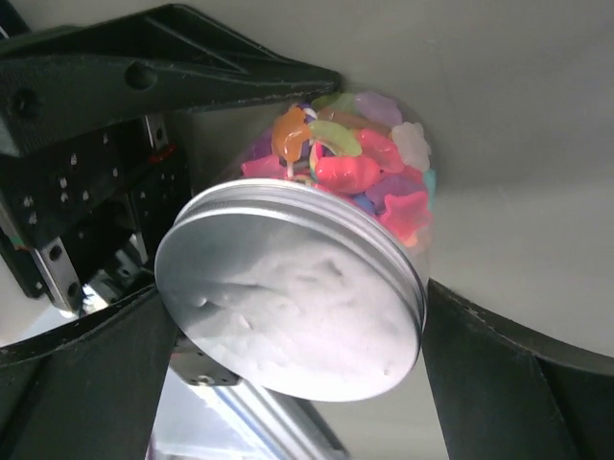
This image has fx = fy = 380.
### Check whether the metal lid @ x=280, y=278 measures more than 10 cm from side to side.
Nope.

